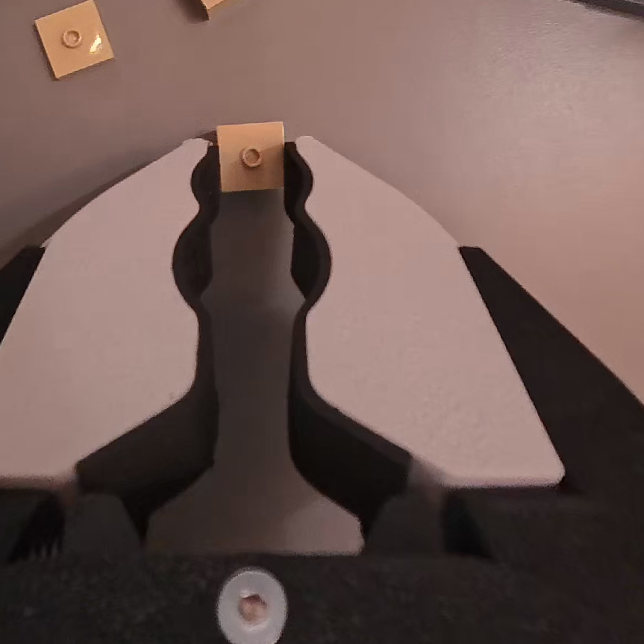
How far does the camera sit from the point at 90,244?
The depth is 9.1 cm.
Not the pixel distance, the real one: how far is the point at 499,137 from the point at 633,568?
I get 11.9 cm.
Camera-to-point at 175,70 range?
About 14.4 cm.
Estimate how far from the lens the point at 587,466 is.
Looks like 7.3 cm.
